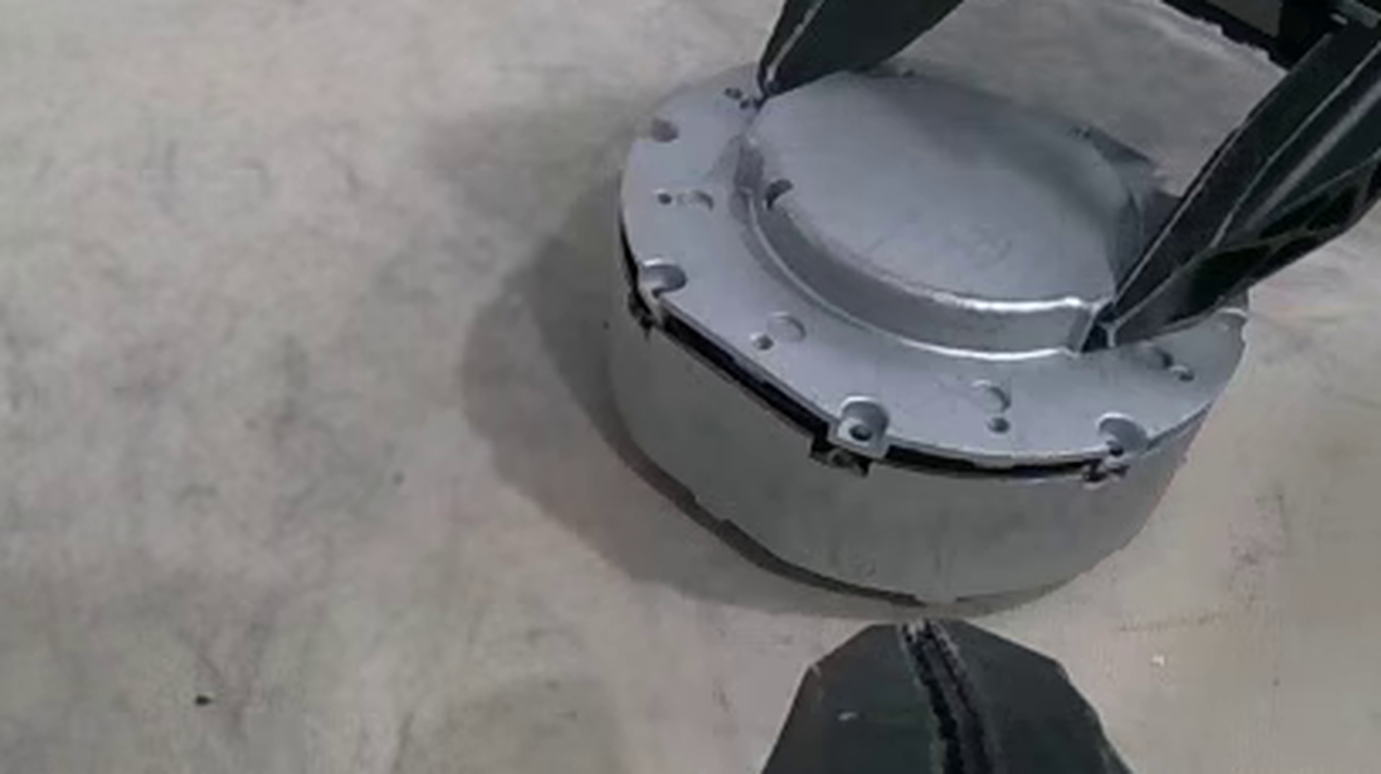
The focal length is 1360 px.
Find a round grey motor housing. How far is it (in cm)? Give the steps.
Location: (873, 263)
Opposite edges: (626, 242), (1192, 431)
Size in the image = √((1192 - 626)² + (431 - 242)²) = 597 px
True size ≈ 8.0 cm
Depth = focal length × true size / size in the image = 1360 × 8.0 / 597 = 18.2 cm
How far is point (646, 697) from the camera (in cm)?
17.8
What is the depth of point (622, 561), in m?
0.19
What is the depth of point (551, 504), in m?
0.20
